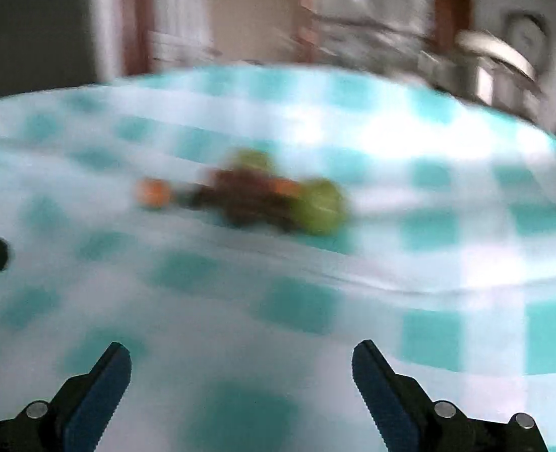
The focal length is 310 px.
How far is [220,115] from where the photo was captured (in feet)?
1.392

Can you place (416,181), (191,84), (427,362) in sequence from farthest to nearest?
(191,84) → (416,181) → (427,362)

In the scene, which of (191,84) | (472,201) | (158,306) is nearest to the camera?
(158,306)

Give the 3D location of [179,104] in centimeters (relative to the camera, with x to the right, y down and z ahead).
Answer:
(-14.6, -19.1, 43.7)

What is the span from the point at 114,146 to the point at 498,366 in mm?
515

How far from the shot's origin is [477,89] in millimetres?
716

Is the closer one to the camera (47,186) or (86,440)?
(86,440)

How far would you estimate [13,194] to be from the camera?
280 mm

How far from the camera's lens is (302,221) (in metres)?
0.311

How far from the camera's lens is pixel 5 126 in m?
0.282

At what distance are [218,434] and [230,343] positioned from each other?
0.069 m

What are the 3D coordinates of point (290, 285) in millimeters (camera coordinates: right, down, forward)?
(11, 50, 259)

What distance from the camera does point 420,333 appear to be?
21.5 cm

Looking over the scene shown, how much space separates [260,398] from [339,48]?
4.857ft

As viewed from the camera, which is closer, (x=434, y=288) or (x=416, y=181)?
(x=434, y=288)

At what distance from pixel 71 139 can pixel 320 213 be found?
347mm

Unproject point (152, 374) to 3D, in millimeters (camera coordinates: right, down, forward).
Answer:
(-81, 96, 175)

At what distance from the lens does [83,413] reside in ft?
0.199

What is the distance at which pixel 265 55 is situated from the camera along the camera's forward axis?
2372mm

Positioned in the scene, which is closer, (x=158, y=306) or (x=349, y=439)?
(x=349, y=439)

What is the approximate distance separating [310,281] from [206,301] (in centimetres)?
8.9

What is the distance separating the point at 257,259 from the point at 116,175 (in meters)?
0.224

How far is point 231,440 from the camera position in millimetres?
142
